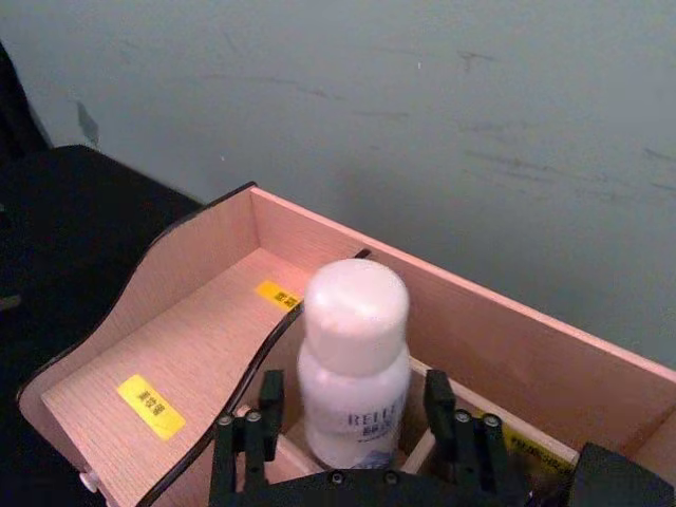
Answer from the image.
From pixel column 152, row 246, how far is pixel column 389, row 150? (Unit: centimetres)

18.4

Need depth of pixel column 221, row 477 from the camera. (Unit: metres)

0.116

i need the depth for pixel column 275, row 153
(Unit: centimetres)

40.7

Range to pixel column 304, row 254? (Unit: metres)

0.296

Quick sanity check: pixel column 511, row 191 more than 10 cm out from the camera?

Yes

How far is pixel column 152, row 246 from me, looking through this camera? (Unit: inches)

10.1

